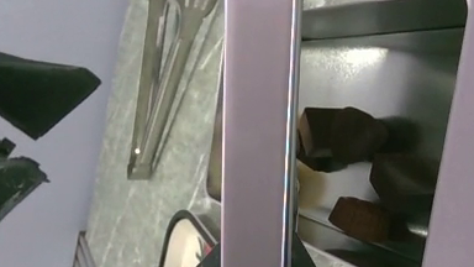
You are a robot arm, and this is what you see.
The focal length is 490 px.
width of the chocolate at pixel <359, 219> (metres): 0.02
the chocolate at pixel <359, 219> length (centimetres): 3
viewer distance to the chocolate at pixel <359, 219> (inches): 10
